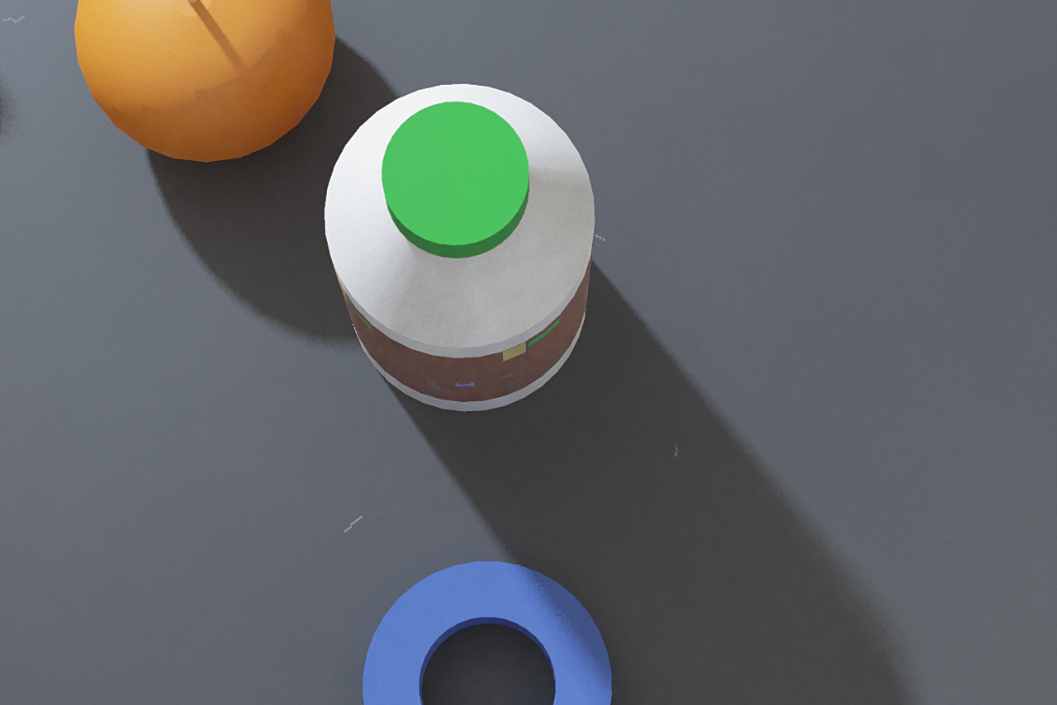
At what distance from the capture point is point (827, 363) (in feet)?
2.336

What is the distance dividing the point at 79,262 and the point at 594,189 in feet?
0.419

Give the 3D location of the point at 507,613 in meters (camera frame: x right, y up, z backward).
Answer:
(-0.005, -0.061, -0.682)

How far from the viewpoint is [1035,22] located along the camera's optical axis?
2.385 ft

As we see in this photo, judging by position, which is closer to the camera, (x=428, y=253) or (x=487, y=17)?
(x=428, y=253)

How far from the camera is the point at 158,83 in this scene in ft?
2.204

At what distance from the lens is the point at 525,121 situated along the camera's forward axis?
623mm

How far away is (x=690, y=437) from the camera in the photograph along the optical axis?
709 mm

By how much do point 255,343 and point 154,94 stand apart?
0.237 feet

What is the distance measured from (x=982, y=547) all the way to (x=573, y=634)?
0.103 m

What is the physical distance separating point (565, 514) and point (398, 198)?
14.0cm

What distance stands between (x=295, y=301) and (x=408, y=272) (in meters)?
0.109

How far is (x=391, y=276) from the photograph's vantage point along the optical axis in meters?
0.614

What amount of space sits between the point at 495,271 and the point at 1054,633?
18.3cm

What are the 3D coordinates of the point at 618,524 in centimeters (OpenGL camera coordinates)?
(2.2, -4.2, -70.5)

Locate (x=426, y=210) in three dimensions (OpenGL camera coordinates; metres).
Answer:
(-0.021, 0.029, -0.589)

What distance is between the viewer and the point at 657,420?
710mm

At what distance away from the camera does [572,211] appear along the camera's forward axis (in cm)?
62.1

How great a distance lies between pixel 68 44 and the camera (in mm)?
726

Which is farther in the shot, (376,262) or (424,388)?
(424,388)

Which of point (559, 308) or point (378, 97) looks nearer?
point (559, 308)
